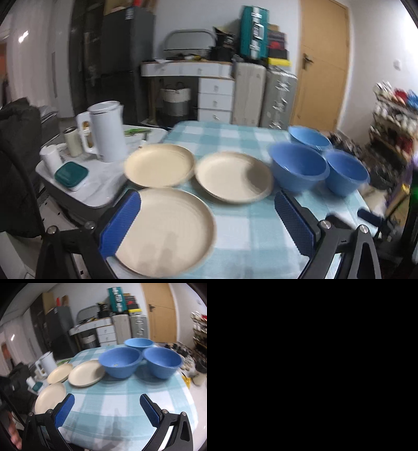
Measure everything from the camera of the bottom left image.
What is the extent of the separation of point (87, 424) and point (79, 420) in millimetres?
30

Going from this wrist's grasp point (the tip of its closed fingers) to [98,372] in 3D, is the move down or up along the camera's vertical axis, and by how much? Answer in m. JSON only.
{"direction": "up", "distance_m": 0.034}

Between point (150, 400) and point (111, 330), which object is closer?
point (150, 400)

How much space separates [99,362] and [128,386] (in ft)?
0.452

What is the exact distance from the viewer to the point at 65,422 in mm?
201

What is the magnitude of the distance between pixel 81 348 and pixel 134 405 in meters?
2.004

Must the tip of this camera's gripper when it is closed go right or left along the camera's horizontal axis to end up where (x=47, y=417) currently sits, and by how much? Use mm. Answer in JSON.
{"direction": "left", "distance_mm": 58}

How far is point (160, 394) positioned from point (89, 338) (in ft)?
5.406

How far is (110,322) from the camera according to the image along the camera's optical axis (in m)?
1.315

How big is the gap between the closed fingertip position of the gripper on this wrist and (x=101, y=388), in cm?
17.5

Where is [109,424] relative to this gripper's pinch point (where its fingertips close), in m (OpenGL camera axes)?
(0.005, -0.106, -0.055)

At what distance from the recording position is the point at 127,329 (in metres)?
1.301

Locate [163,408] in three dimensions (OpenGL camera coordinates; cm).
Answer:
(16.9, -10.7, -17.6)

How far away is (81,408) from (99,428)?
0.319 feet

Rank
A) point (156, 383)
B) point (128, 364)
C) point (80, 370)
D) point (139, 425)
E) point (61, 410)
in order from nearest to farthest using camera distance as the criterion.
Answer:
point (61, 410), point (139, 425), point (156, 383), point (128, 364), point (80, 370)

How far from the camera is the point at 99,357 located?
0.325 meters

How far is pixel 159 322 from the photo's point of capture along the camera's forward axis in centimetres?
138.5

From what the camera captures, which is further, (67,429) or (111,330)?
(111,330)

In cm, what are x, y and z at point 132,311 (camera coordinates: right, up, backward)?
(49.5, 118.0, -114.6)

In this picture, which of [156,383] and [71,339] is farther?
[71,339]

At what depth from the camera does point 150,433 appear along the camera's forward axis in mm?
134

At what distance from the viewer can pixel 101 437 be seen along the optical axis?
6.14 inches

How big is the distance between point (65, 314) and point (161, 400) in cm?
222.7

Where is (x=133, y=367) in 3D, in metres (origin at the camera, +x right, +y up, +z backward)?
(0.090, 0.017, -0.260)

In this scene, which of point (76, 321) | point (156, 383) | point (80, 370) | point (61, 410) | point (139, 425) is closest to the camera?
point (61, 410)

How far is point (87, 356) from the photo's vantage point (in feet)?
1.943

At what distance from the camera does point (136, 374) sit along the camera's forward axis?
1.062ft
